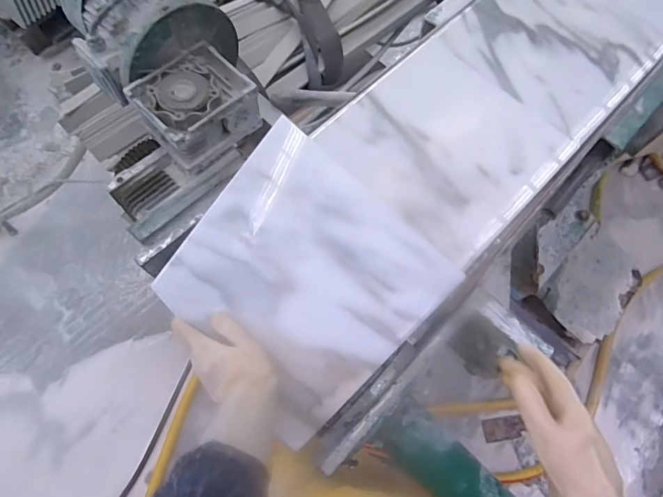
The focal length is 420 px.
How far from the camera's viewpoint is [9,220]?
1336 millimetres

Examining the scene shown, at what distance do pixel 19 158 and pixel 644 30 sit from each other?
68.80 inches

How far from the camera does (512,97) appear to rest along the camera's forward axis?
2.194 feet

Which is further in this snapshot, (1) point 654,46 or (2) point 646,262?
(2) point 646,262

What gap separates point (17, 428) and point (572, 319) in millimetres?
1478

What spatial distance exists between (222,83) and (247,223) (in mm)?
223

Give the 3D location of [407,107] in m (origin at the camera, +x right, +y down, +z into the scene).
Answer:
(0.118, -0.220, 0.660)

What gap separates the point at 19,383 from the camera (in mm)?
1207

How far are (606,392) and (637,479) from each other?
23.0cm

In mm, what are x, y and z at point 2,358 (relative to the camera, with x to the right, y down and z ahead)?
(-946, 315, 1216)

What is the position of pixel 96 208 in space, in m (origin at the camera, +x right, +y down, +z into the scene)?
(-0.748, -0.127, 1.346)

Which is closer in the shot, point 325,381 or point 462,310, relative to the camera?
point 325,381

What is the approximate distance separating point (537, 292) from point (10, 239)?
153.1 centimetres

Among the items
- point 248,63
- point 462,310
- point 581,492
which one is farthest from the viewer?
point 248,63

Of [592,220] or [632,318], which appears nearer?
[592,220]

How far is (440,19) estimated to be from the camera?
73.5cm

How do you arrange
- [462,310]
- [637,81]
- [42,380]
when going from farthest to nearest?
1. [42,380]
2. [637,81]
3. [462,310]

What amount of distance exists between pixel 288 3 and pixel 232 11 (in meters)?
0.130

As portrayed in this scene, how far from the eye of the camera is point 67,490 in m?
1.137

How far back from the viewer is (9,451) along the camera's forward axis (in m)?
1.166

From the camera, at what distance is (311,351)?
0.520 m

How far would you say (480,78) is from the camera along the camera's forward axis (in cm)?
68.2

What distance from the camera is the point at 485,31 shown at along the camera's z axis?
2.363 ft
